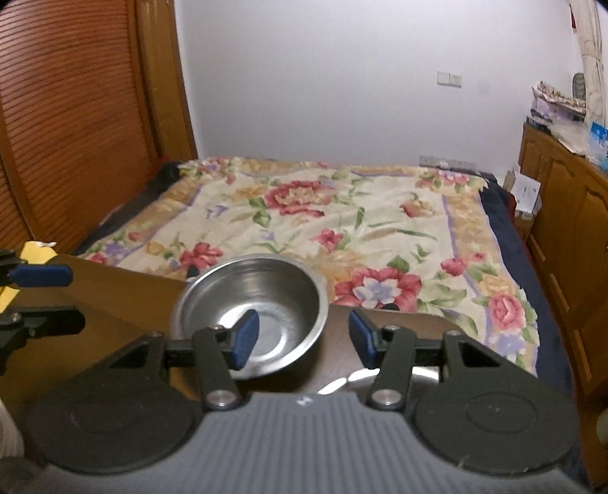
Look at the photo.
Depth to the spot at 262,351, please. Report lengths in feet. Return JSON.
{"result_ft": 0.7}

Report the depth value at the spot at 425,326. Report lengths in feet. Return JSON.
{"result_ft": 0.8}

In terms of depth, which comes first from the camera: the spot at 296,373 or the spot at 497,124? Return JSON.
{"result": "spot at 296,373"}

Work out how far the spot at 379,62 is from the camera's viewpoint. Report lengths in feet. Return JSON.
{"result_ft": 4.7}

